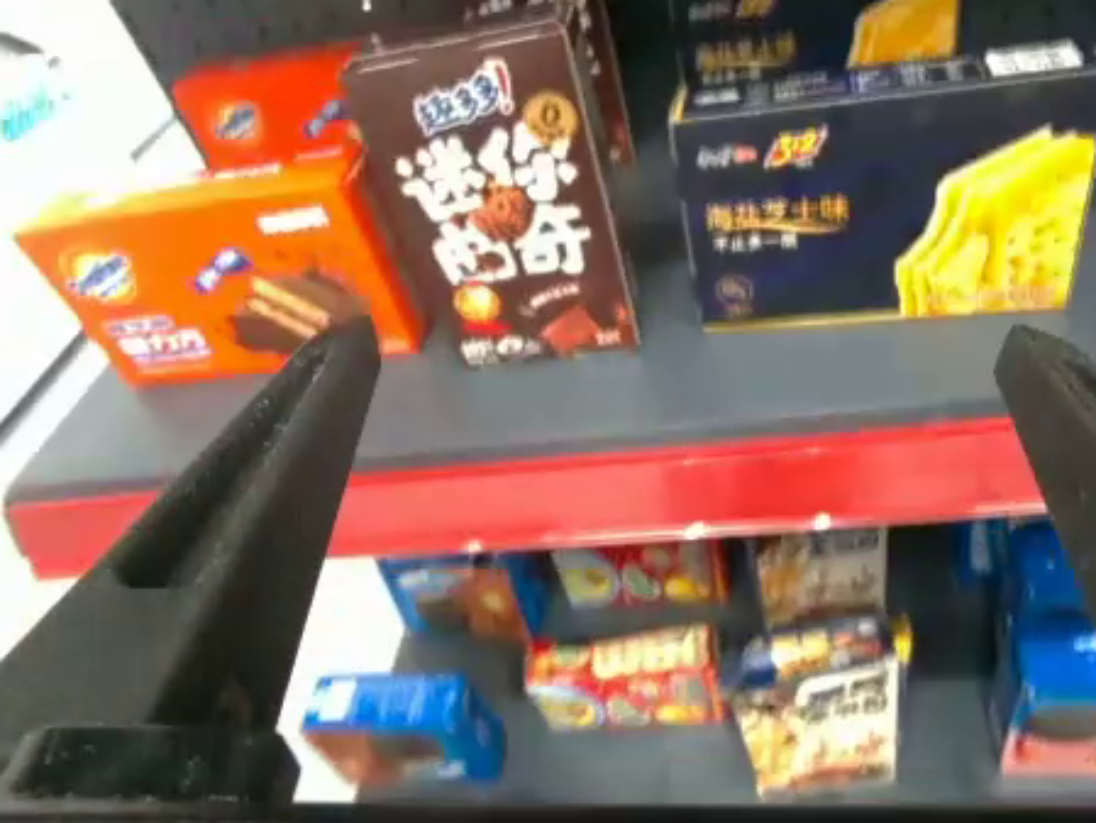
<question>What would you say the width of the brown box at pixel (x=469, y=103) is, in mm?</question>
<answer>92mm</answer>
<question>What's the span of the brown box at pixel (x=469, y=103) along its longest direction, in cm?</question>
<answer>14.4cm</answer>
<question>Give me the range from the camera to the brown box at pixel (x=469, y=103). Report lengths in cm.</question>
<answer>30.3cm</answer>
